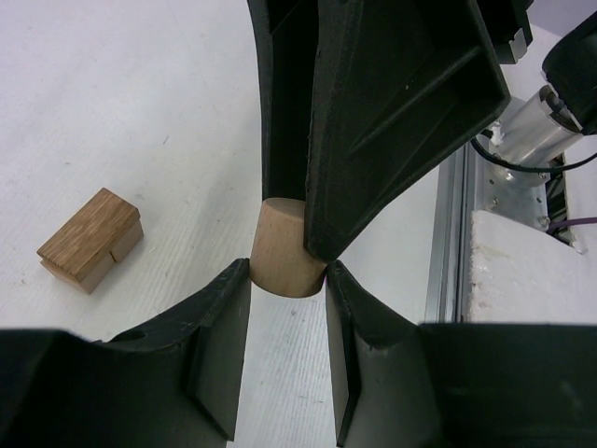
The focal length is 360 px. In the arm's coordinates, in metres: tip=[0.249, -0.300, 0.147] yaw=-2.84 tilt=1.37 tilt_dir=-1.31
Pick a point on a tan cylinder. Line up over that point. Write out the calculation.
Tan cylinder: at (283, 268)
Going straight down, the gripper lands at: (284, 286)
Offset right in the picture ≈ -0.003 m
Offset up in the picture ≈ 0.002 m
Picture right, in the arm's axes = (cos(yaw), sin(yaw)) = (cos(-2.84), sin(-2.84)) = (-0.955, -0.297)
Picture up, in the arm's axes = (-sin(yaw), cos(yaw)) = (0.297, -0.955)
Move = offset right * picture right + offset up * picture up = -0.003 * (-0.955, -0.297) + 0.002 * (0.297, -0.955) = (0.003, -0.001) m
Target = tip + move = (0.249, -0.300) + (0.003, -0.001) = (0.252, -0.301) m
Distance to move = sqrt(0.003^2 + (-0.001)^2) = 0.003 m
Lined up to begin with (within 0.02 m)? 0.003 < 0.02, so yes
